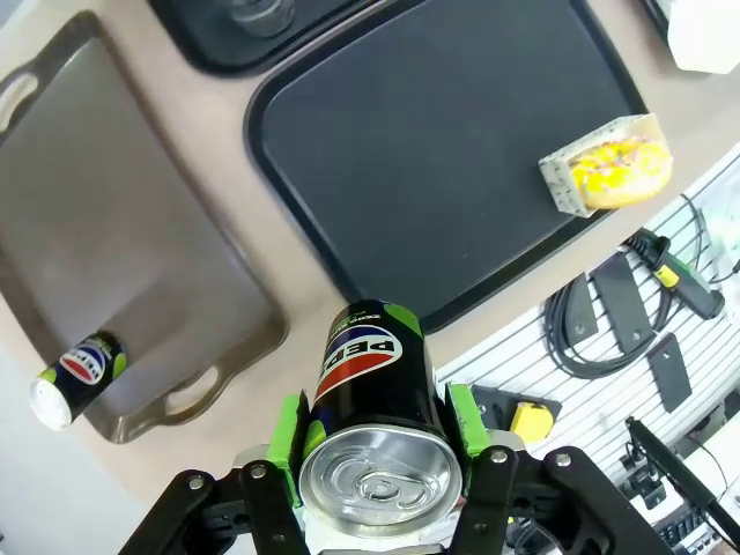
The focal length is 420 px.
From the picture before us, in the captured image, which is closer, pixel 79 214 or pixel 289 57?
pixel 289 57

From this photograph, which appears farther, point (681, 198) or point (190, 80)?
point (681, 198)

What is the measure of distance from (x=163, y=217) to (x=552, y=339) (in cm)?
49.6

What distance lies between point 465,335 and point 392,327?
239 millimetres

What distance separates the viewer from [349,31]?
311mm

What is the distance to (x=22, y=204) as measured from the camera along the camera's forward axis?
1.114 ft

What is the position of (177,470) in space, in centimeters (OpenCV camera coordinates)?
(-23.0, 22.4, 43.0)

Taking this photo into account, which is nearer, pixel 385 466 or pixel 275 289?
pixel 385 466

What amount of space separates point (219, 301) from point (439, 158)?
9.25 inches

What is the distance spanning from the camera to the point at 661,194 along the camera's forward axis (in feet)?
1.164

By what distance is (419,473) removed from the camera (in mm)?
108

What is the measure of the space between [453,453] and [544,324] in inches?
18.73

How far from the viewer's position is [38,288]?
0.365m

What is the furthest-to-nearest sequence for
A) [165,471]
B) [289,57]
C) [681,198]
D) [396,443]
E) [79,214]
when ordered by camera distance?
[681,198] > [165,471] > [79,214] > [289,57] > [396,443]

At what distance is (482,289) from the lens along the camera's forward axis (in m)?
0.369

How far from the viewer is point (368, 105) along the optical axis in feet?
1.081

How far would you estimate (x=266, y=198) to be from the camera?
0.349m

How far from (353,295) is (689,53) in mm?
411

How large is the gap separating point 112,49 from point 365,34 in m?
0.245

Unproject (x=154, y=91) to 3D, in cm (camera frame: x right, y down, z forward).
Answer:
(-19.7, -17.5, 32.0)

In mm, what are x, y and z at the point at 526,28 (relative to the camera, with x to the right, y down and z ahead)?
(141, -229, 310)

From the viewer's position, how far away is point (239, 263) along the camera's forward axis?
0.362 meters

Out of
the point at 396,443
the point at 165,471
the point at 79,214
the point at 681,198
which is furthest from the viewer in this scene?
the point at 681,198
